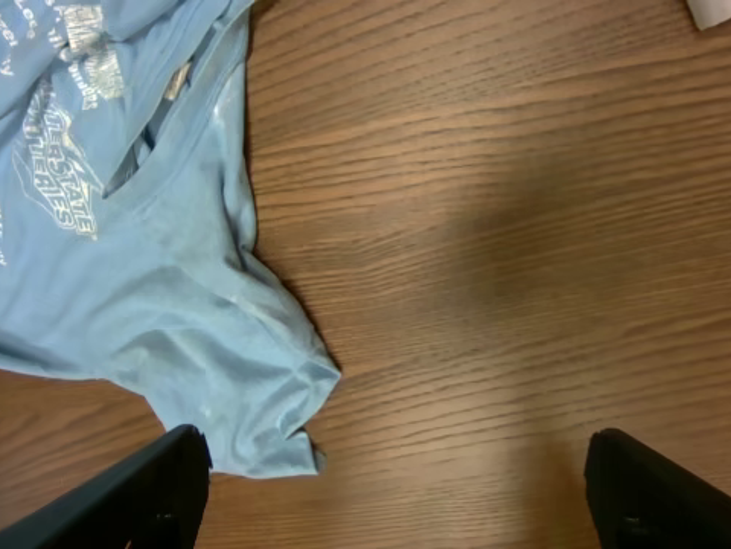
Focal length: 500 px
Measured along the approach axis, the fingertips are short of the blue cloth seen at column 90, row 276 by 26.9 cm.
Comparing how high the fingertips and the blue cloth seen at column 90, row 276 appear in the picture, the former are lower.
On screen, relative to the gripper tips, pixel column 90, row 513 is lower.
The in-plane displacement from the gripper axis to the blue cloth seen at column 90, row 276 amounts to 23.8 cm to the left and 8.9 cm down.
